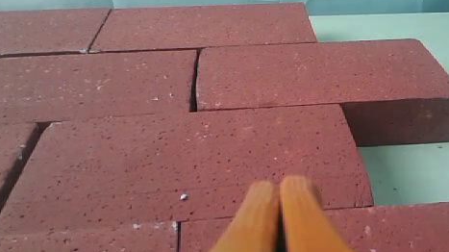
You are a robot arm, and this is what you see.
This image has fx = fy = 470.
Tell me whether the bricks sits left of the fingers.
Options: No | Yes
Yes
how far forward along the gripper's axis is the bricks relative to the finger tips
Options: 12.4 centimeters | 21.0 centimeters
21.0 centimeters
